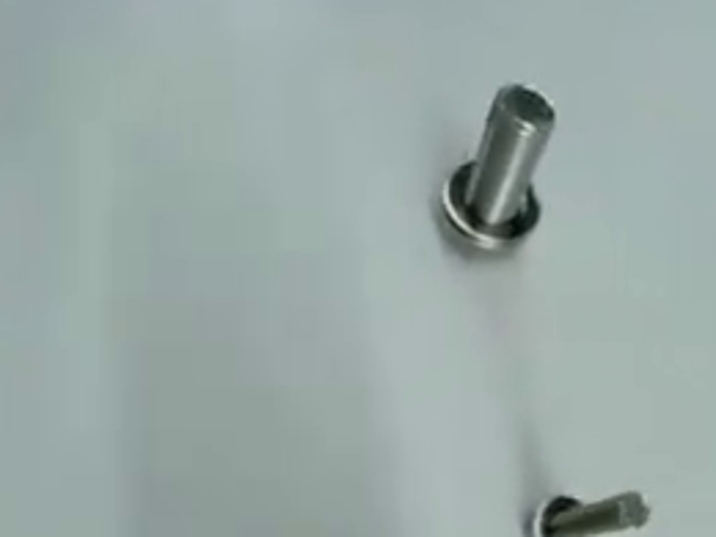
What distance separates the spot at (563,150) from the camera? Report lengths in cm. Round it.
24 cm.
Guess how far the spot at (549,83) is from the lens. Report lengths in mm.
262 mm.
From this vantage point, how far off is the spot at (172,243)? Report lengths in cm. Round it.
21 cm.
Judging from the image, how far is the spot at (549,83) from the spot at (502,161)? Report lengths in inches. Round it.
5 in.
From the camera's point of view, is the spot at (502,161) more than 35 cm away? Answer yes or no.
No.
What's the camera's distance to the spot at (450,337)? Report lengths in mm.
197 mm.
